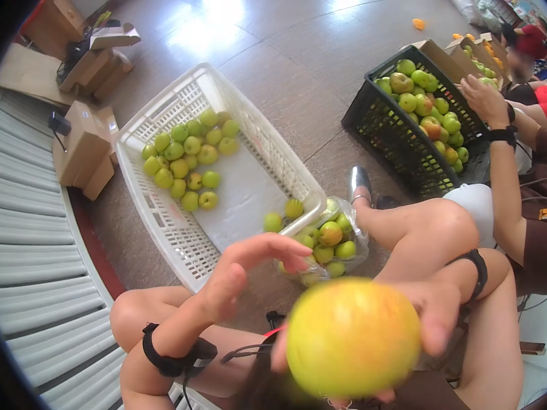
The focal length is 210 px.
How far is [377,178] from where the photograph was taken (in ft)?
2.277

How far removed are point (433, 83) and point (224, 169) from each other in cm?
78.3

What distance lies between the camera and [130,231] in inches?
28.54

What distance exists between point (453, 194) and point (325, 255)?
390mm

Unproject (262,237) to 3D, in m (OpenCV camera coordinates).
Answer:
(-0.010, 0.028, 0.184)

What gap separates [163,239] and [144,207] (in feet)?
0.317

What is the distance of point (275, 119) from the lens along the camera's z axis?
0.739 metres

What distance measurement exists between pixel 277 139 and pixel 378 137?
0.398m

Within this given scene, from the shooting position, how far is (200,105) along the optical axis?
63.3cm

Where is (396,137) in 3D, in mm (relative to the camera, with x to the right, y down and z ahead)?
(372, -205, 535)

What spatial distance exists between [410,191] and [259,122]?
0.598m

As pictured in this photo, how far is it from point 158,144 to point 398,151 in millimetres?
777

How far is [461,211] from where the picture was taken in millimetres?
194

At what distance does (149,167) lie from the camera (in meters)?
0.549

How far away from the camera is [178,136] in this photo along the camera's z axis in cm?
60.4

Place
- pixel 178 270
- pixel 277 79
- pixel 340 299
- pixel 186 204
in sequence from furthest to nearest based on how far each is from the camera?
1. pixel 277 79
2. pixel 186 204
3. pixel 178 270
4. pixel 340 299

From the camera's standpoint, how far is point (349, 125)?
0.687 m

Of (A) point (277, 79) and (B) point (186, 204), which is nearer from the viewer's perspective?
(B) point (186, 204)

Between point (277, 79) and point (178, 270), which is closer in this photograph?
point (178, 270)

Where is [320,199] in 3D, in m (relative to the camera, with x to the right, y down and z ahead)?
(0.096, -0.012, 0.419)

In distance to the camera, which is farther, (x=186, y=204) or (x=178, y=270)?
(x=186, y=204)

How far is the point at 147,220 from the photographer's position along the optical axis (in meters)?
0.438

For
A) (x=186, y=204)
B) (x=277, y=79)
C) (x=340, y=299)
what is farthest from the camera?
(x=277, y=79)
